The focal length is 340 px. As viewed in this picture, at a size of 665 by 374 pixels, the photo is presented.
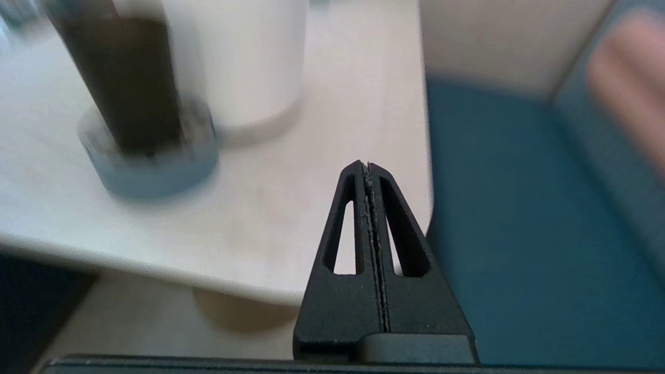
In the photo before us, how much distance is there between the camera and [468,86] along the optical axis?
1.286 meters

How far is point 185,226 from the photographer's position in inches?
12.57

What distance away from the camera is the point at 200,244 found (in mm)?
308

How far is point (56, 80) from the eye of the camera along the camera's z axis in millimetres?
467

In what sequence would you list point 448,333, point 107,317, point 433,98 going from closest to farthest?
1. point 448,333
2. point 107,317
3. point 433,98

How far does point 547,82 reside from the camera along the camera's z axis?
1.343 metres

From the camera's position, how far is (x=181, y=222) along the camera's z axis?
1.055 ft

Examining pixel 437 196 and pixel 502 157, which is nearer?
pixel 437 196

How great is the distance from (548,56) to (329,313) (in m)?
1.547

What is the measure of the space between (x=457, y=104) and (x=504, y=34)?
0.335 m

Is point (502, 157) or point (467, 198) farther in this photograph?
point (502, 157)

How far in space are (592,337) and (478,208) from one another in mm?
332

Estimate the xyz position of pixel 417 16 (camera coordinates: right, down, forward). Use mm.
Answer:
(207, -425, 831)

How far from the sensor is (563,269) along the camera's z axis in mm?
719

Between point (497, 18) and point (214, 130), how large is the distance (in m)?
1.221

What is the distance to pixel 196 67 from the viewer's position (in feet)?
1.127

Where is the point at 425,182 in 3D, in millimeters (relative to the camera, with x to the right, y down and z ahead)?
(112, -7, 411)

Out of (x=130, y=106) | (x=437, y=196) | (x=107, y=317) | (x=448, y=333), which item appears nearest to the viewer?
(x=448, y=333)

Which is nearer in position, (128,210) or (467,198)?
(128,210)

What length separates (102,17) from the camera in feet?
0.795

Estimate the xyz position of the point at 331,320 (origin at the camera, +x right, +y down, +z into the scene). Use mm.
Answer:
(-1, 26, 65)

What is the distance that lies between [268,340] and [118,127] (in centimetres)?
84.3

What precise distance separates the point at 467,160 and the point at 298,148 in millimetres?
687
